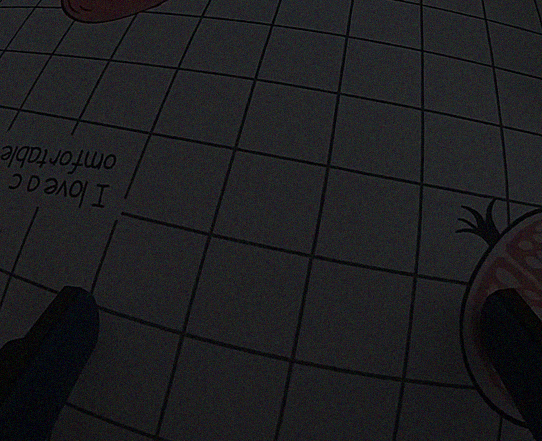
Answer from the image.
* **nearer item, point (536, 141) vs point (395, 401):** point (395, 401)
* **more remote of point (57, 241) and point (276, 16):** point (276, 16)
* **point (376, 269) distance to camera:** 12.0 cm
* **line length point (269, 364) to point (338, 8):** 13.5 cm
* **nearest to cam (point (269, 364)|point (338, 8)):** point (269, 364)
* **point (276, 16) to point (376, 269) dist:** 10.5 cm
